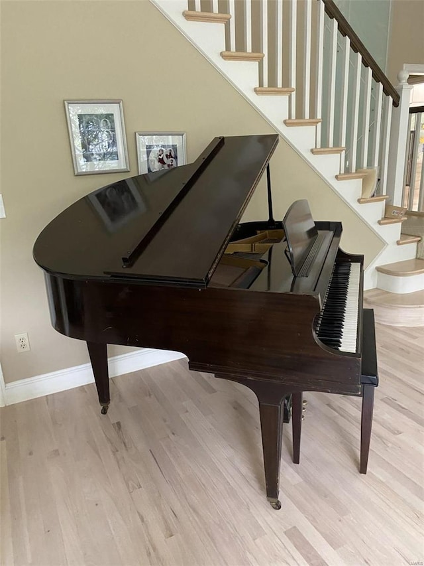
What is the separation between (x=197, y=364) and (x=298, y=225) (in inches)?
28.6

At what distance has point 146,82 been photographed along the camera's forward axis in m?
2.28

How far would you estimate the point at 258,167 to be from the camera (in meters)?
1.81

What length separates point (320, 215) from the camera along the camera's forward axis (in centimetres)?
313

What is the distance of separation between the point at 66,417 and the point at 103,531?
2.70ft

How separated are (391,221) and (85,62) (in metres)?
2.62

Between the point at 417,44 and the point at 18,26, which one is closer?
the point at 18,26

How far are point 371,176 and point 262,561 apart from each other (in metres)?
2.91

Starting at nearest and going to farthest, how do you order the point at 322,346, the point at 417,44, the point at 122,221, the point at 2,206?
the point at 322,346 < the point at 122,221 < the point at 2,206 < the point at 417,44

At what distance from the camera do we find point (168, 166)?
246 centimetres

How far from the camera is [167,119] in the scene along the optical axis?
2389 millimetres

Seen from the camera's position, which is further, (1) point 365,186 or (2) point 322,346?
(1) point 365,186

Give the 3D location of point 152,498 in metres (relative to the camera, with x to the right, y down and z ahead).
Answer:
(-0.25, 0.90, 1.67)

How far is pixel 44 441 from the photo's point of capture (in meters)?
2.04

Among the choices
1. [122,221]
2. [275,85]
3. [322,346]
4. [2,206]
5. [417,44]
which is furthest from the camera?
[417,44]

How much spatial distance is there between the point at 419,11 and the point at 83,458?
5423mm

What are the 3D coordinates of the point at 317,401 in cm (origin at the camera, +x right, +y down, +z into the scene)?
(59, 67, 224)

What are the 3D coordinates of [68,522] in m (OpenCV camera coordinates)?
(-0.57, 0.95, 1.58)

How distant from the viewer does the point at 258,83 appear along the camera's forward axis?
2590 millimetres

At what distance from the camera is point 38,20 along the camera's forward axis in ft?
6.50

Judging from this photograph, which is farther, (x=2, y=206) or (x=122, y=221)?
(x=2, y=206)

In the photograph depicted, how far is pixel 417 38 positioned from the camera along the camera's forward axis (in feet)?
14.5

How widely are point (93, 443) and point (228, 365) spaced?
1.04 meters
